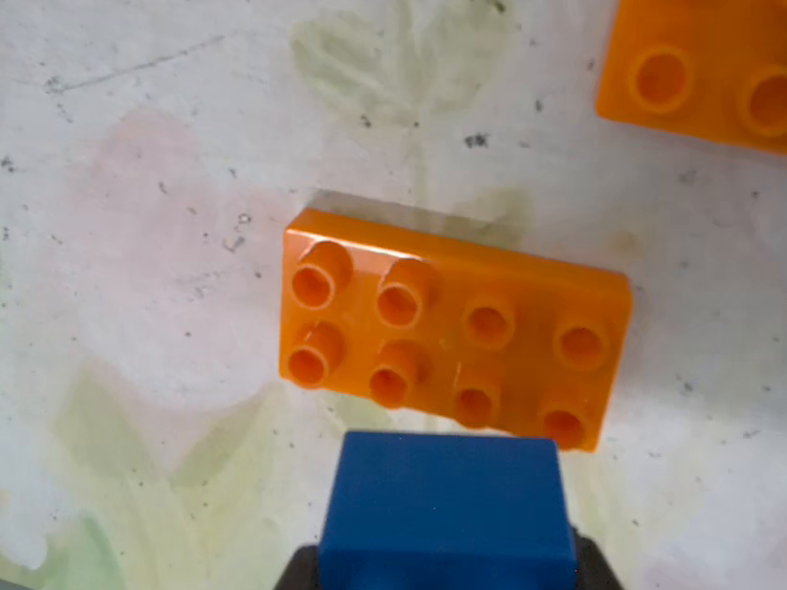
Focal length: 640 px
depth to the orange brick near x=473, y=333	11.4 cm
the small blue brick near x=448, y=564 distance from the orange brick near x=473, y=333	4.0 cm
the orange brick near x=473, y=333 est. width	3.1 cm
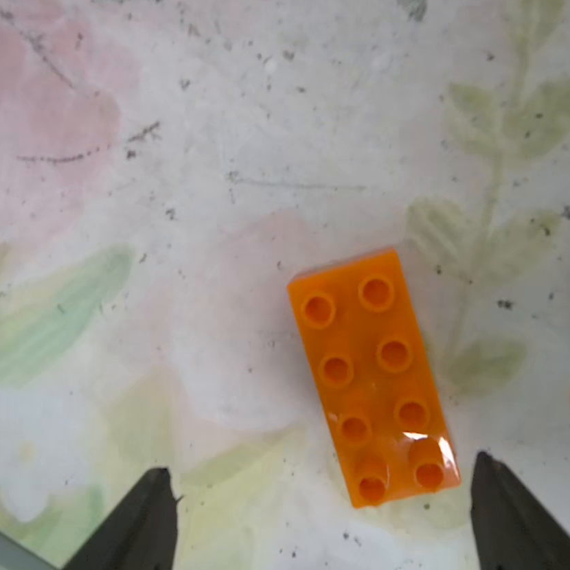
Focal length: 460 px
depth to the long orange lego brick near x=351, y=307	12.3 cm
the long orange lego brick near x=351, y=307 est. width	3.0 cm
